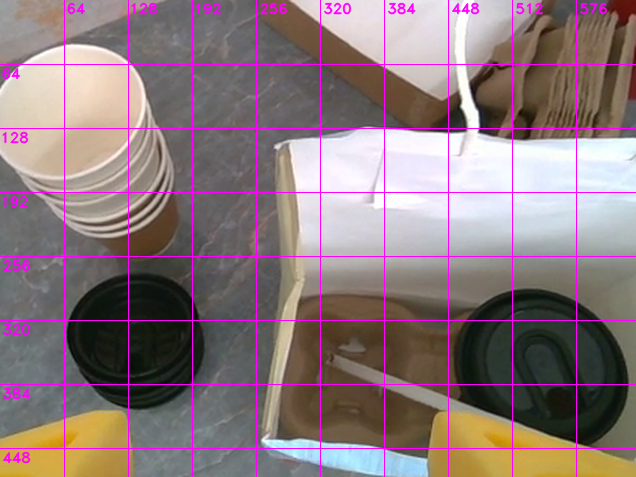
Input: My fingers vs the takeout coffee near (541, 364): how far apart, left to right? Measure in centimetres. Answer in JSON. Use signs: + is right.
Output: {"right_cm": 14.3}
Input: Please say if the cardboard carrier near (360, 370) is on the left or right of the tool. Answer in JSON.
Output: {"value": "right"}
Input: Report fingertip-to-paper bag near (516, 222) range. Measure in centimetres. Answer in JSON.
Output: {"value_cm": 22.3}
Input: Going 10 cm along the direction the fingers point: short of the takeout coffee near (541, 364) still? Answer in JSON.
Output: {"value": true}
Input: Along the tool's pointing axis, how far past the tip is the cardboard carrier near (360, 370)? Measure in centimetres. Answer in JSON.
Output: {"value_cm": 24.6}
